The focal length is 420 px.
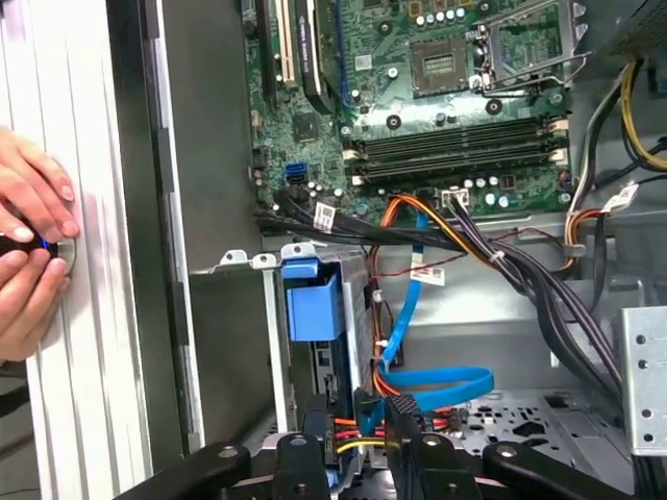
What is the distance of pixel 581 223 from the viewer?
27.8cm

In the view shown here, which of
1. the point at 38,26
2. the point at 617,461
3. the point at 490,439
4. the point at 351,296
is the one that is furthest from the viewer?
the point at 38,26

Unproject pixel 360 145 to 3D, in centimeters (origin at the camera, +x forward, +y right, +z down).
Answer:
(31.9, 2.2, -8.4)

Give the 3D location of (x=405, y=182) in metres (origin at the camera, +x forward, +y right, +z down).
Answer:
(0.320, 0.058, -0.056)

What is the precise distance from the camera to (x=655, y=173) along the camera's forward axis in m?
0.291

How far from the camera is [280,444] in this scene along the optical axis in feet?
0.370

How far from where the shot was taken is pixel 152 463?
0.204 metres

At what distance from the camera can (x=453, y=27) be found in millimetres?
312

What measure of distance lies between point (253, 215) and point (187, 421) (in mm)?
172

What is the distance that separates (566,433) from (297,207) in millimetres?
223

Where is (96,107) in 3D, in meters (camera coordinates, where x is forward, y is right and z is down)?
(0.408, -0.234, -0.146)

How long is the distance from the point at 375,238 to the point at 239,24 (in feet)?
0.737

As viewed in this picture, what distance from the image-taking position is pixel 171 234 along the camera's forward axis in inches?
8.03

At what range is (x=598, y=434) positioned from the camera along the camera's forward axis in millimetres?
268

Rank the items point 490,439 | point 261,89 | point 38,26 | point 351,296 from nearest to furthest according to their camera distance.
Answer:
point 351,296 < point 490,439 < point 261,89 < point 38,26

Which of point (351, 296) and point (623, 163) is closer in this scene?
point (351, 296)

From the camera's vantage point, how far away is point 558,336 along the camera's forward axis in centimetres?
21.2

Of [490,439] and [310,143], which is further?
[310,143]

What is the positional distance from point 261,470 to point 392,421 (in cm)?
4.7

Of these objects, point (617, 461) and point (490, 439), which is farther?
point (490, 439)

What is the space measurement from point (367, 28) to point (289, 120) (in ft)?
0.312

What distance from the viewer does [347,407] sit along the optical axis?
20.8 centimetres

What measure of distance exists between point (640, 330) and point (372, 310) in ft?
0.487
